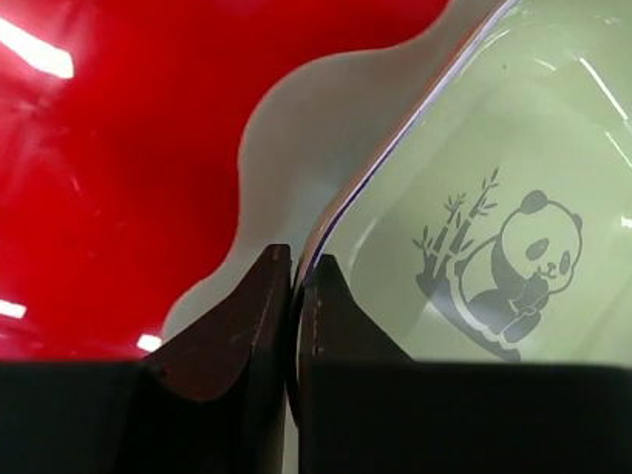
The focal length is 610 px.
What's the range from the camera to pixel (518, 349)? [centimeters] Close to 19.0 centimeters.
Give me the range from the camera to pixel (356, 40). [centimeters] I'd estimate 22.6 centimeters.
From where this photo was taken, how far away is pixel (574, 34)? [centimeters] It's roughly 16.3 centimeters from the lens.
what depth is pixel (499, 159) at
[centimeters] It's roughly 17.4 centimeters from the lens.
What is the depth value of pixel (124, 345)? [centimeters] Looks like 23.7 centimeters.
